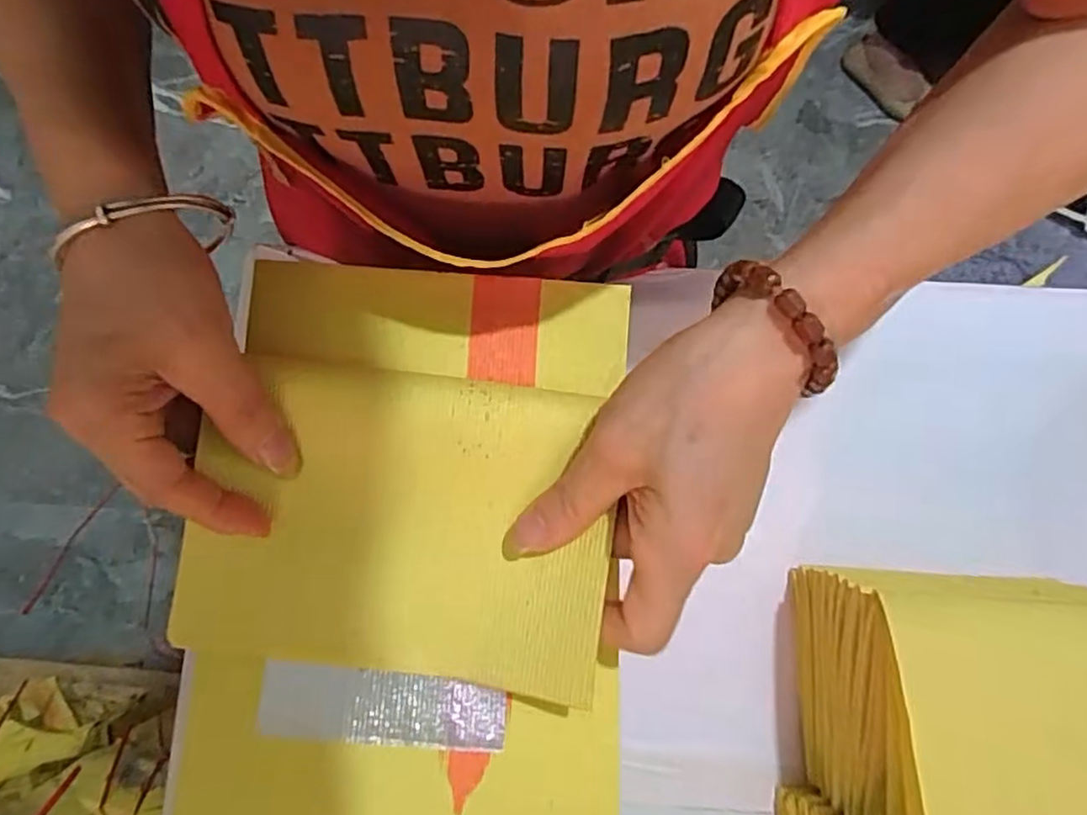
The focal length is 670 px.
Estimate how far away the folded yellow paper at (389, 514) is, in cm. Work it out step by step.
Endpoints: (184, 530), (605, 594)
Physical size ≈ 15.8 cm
Apparent size = √((605 - 184)² + (594 - 530)²) = 426 px
Depth = focal length × physical size / apparent size = 670 × 15.8 / 426 = 24.8 cm
